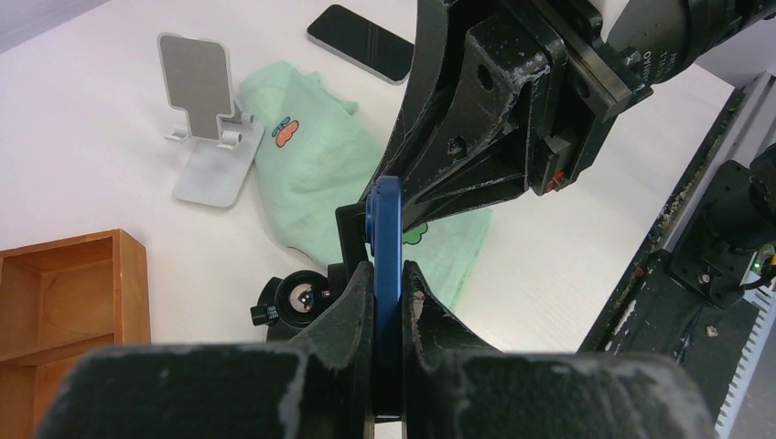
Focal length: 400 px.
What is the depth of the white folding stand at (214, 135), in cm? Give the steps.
Physical span ≈ 15.5 cm
Edges: (206, 41), (221, 207)
Span in the image = √((221 - 206)² + (207 - 41)²) = 167 px
Distance from the camera = focal length × physical span / span in the image = 400 × 15.5 / 167 = 37.1 cm
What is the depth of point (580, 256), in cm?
42.7
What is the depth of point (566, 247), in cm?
42.9
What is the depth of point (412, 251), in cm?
39.9
